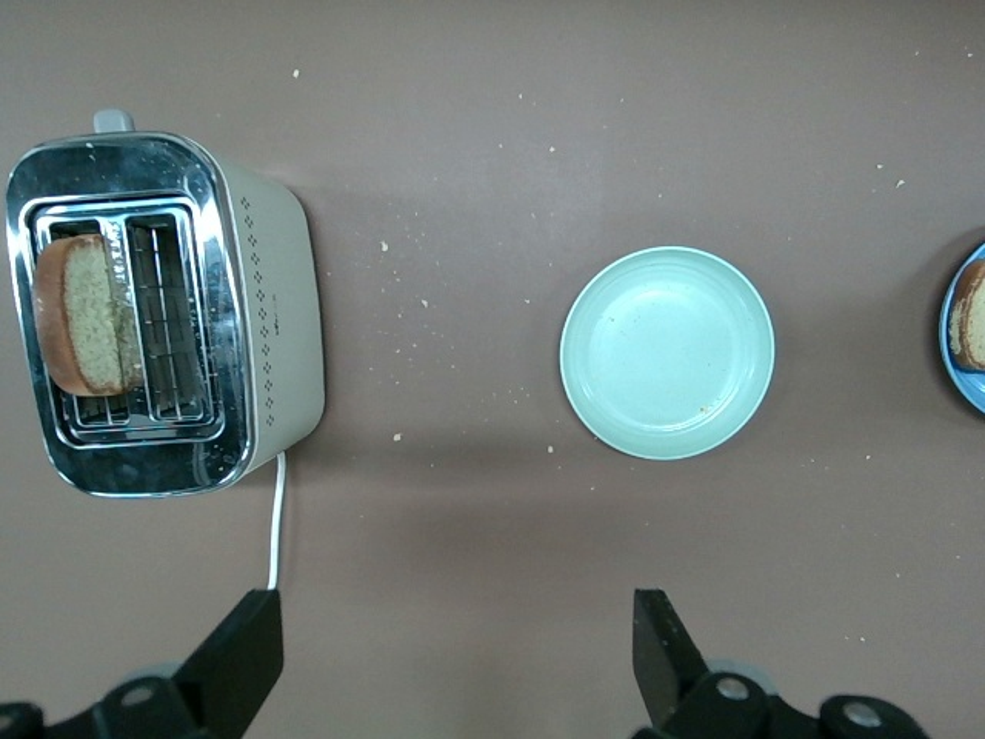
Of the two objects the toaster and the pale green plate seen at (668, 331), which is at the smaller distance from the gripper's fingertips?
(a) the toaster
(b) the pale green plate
a
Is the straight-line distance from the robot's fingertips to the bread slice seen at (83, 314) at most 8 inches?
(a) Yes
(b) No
b
